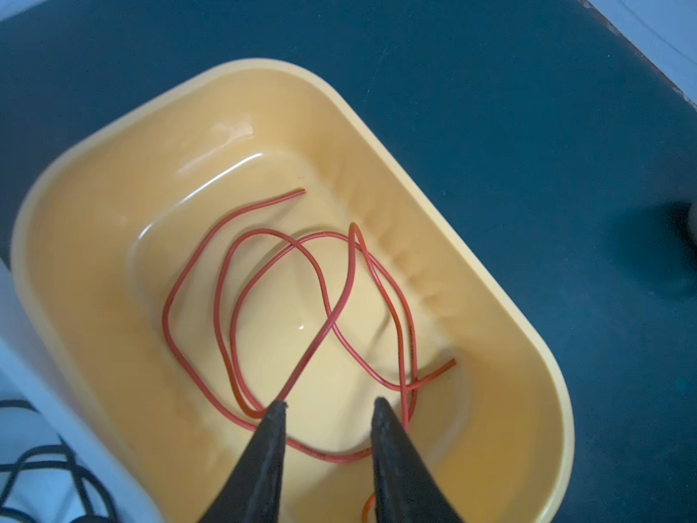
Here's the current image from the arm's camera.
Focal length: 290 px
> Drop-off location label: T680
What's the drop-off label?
It's T680.
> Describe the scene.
A pale yellow plastic container with rounded corners sits on a dark blue-green surface, with thin red wire lying loosely inside it. Two dark gripper fingers reach in from the bottom edge. At the lower left, black cable lies by a pale object.
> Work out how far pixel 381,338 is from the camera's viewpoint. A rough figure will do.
about 8 inches
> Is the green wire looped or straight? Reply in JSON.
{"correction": "the wire is red, not green", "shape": "looped"}
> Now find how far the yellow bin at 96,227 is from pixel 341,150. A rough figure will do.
about 5 inches
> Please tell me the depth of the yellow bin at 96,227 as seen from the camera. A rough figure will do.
about 6 inches
